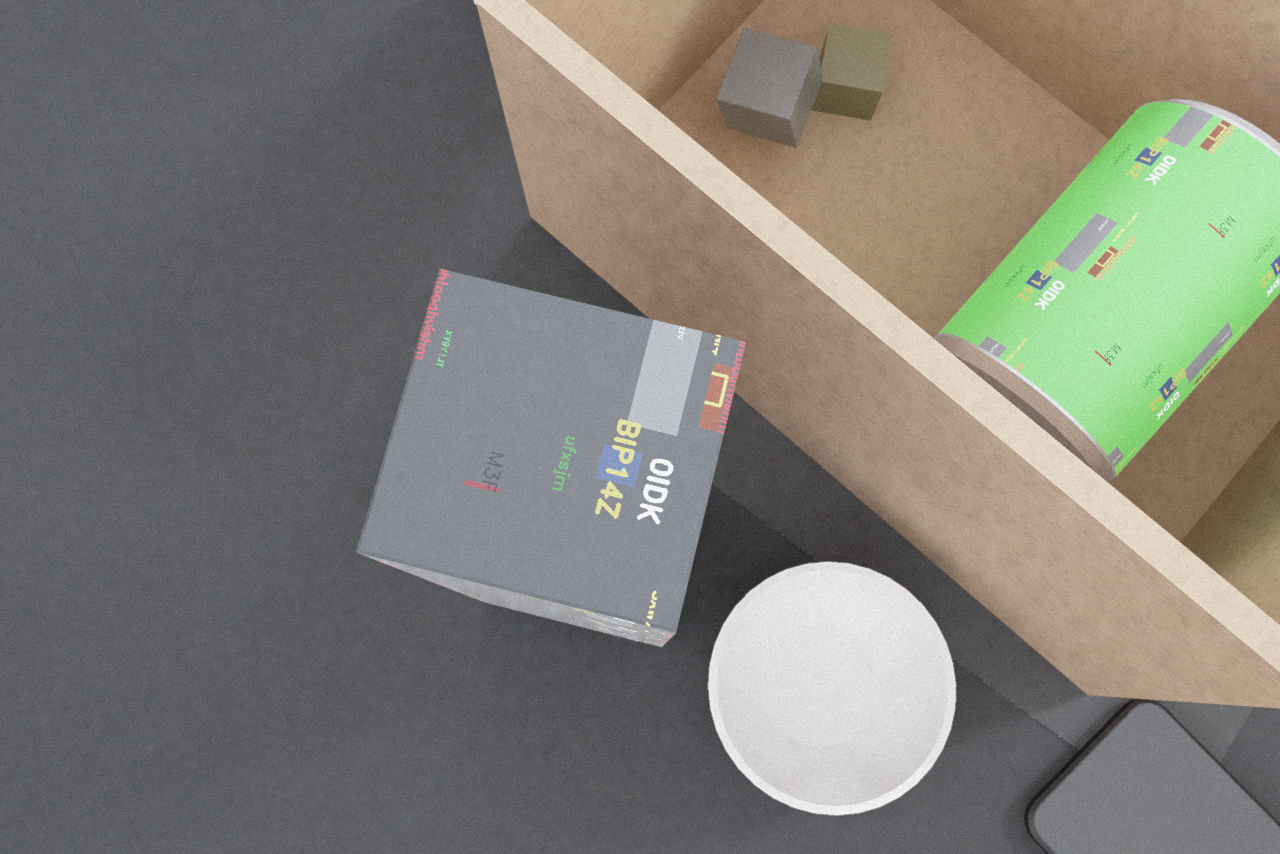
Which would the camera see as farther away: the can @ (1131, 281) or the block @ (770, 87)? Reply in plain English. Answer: Of the two, the can @ (1131, 281) and the block @ (770, 87), the farther is the block.
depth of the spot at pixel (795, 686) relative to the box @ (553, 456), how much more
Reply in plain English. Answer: The spot at pixel (795, 686) is more remote from the camera than the box @ (553, 456) by 0.204 meters.
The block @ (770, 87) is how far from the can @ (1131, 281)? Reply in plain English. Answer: The can @ (1131, 281) and the block @ (770, 87) sit about 0.166 meters from each other.
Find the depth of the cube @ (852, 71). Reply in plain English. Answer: In this image, the depth of the cube @ (852, 71) is roughly 0.496 meters.
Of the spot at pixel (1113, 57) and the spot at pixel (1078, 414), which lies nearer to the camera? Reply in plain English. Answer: When the spot at pixel (1113, 57) and the spot at pixel (1078, 414) are compared by distance to the camera, the closer is the spot at pixel (1078, 414).
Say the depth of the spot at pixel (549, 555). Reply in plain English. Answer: The distance between the camera and the spot at pixel (549, 555) comes out to 0.266 meters.
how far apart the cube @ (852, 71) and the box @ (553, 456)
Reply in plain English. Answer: The real-world distance between the cube @ (852, 71) and the box @ (553, 456) is approximately 0.293 meters.
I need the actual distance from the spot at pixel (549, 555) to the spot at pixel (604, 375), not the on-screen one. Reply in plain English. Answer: Taking depth into account, the spot at pixel (549, 555) and the spot at pixel (604, 375) are 0.043 meters apart.
